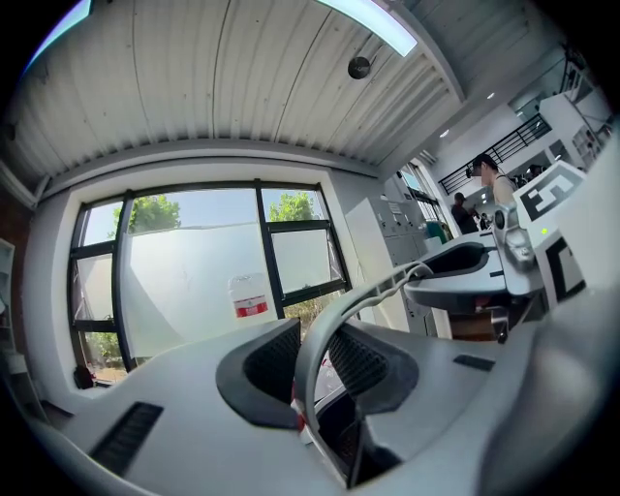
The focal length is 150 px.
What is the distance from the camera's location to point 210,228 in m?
1.41

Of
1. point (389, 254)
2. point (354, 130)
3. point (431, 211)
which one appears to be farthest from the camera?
point (431, 211)

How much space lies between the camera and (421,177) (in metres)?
5.09

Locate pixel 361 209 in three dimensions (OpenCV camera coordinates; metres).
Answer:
(0.541, -0.391, 1.497)

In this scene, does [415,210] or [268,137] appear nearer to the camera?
[268,137]

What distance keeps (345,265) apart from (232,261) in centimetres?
133.3

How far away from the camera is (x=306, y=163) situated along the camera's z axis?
71.66 inches

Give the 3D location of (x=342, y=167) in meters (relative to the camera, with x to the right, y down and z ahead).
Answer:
(0.474, -1.204, 2.045)

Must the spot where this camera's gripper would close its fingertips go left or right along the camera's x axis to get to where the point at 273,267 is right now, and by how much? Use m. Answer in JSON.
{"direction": "left", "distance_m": 0.398}

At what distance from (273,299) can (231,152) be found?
64.89 inches

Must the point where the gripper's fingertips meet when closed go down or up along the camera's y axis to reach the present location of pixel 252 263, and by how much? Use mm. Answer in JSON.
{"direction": "down", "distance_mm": 125}

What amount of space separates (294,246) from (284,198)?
69.9 cm

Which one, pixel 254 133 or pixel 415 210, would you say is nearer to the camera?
pixel 254 133

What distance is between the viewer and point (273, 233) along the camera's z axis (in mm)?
1665

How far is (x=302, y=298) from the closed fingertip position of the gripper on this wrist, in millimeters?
1514

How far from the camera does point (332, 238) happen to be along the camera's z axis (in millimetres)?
1946

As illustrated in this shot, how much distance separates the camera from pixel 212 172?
1392 millimetres

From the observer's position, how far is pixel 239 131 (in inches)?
51.03

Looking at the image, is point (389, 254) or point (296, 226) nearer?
point (389, 254)

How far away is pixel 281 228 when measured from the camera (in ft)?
5.59

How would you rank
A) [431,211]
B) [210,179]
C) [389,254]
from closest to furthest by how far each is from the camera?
[389,254]
[210,179]
[431,211]

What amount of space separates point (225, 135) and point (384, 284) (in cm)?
201.2

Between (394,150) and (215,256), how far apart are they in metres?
3.06

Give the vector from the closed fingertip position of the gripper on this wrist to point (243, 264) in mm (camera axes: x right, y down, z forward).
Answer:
(-714, 143, 1335)

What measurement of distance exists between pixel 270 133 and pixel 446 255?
1987 mm

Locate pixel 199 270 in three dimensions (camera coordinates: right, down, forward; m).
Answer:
(-1.117, 0.246, 1.244)

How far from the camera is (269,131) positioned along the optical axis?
1.42 m
